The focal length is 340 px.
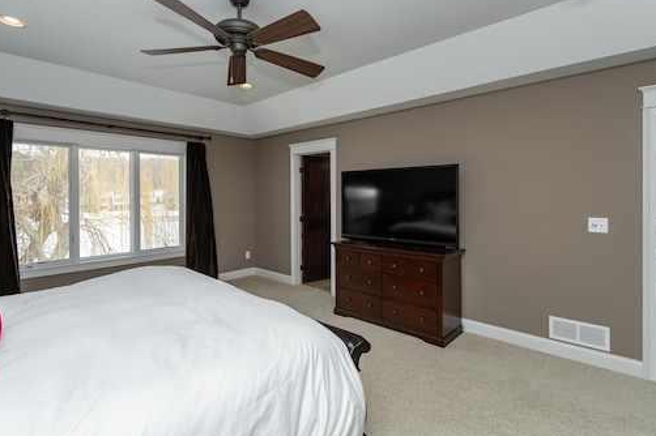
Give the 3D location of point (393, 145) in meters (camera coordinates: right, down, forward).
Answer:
(0.76, -0.87, 4.10)

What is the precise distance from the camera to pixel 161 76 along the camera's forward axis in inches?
143

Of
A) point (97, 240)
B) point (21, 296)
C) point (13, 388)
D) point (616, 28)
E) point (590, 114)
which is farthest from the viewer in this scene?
point (97, 240)

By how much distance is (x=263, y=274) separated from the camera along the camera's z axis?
582cm

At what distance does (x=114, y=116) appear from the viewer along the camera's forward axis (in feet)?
12.7

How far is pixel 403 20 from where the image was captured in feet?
8.69

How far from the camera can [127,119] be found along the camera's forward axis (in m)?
4.03

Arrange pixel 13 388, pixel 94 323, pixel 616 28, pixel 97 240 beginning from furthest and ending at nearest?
pixel 97 240
pixel 616 28
pixel 94 323
pixel 13 388

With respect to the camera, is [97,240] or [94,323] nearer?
[94,323]

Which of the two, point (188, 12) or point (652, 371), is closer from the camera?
point (188, 12)

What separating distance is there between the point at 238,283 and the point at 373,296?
2.48 m

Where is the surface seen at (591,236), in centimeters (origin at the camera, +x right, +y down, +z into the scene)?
(214, 14, 304)

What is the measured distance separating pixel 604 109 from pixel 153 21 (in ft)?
11.9

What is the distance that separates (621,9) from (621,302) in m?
2.15

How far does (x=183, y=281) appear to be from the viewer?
234cm

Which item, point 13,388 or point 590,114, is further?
point 590,114

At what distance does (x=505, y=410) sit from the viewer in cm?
242

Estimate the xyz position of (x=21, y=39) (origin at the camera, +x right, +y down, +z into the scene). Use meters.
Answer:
(-2.63, -1.53, 2.64)

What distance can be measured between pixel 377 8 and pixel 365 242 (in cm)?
247

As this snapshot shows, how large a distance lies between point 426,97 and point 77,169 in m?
4.05

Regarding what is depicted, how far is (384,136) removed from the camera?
4.17m

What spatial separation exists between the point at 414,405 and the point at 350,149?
9.81 ft

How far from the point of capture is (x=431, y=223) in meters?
3.65
